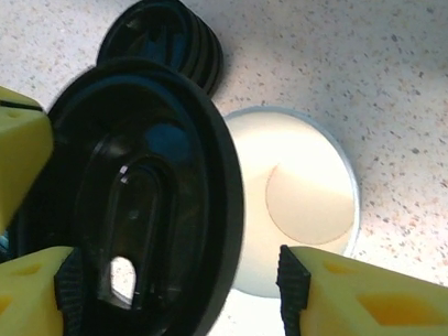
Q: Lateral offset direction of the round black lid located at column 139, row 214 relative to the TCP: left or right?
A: left
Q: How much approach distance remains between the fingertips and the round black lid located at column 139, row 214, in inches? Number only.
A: 1.5
